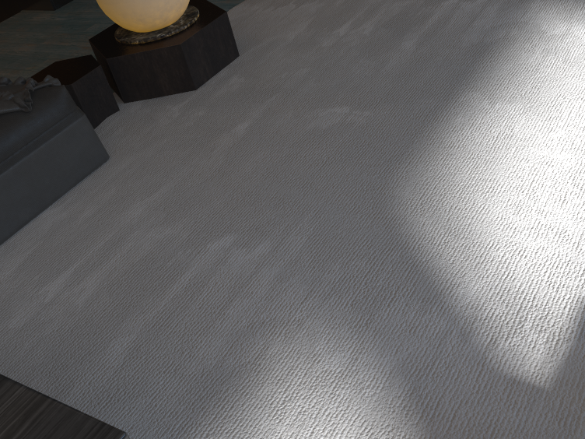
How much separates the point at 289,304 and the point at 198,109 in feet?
4.64

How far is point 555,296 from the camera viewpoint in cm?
174

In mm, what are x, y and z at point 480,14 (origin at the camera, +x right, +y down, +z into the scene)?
(885, -965, 3239)

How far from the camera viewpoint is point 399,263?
1.97 m

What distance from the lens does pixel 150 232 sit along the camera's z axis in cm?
238

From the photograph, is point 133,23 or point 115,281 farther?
point 133,23

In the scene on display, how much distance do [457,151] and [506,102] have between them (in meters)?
0.35

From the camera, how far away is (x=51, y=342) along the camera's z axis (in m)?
2.04

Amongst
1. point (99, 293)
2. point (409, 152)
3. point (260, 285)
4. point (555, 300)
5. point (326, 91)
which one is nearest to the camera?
point (555, 300)

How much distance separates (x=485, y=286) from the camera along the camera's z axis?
5.97ft

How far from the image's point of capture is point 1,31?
15.6ft

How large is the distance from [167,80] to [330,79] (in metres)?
0.77

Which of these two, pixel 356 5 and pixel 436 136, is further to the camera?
pixel 356 5

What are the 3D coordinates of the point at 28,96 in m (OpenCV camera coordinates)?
(-0.98, -0.46, 2.62)

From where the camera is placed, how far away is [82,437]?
131 cm

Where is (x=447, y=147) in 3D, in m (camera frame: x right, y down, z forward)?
(0.54, -0.25, 2.39)

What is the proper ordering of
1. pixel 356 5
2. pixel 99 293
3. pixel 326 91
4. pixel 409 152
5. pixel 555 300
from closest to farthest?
pixel 555 300 → pixel 99 293 → pixel 409 152 → pixel 326 91 → pixel 356 5

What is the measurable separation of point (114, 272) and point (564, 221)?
1.39 meters

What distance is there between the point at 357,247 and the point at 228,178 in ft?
2.26

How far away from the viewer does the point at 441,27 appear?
322 cm

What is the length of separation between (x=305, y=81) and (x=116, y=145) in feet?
2.84

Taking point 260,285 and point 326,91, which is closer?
point 260,285

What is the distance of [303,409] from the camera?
1636 mm
